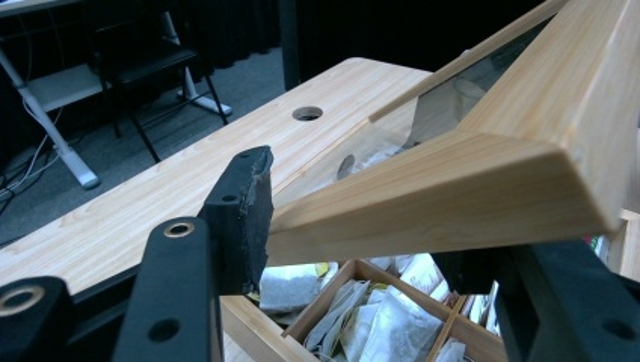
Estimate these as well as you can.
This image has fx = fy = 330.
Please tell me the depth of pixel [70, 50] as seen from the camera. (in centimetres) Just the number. 171.0
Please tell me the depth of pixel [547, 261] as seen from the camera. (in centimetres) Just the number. 6.2
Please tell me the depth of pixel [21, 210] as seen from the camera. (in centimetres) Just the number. 139.9
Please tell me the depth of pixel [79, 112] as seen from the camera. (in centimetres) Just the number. 180.4
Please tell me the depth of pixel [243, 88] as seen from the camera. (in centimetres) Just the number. 225.2
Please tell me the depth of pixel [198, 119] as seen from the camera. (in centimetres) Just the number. 192.8
